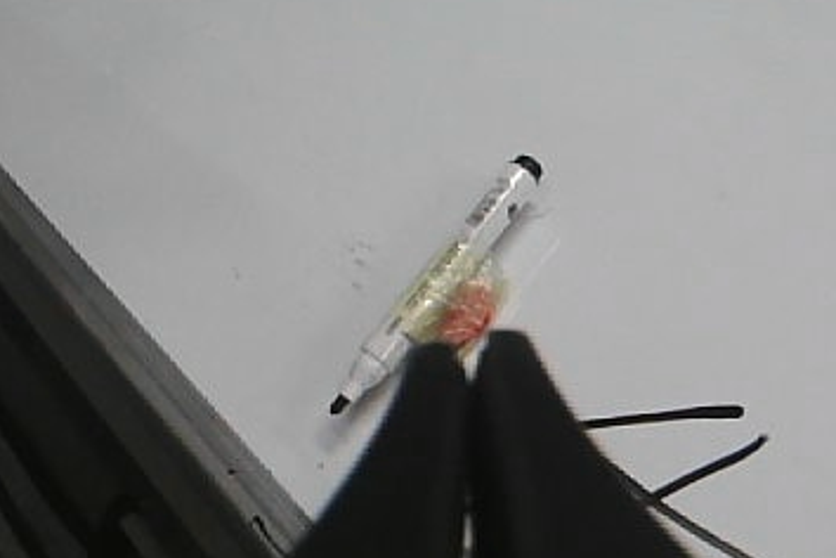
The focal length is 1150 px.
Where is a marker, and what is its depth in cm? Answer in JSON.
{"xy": [409, 325], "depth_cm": 45.0}
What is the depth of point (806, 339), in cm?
41.8
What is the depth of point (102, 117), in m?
0.611
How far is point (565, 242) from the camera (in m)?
0.476
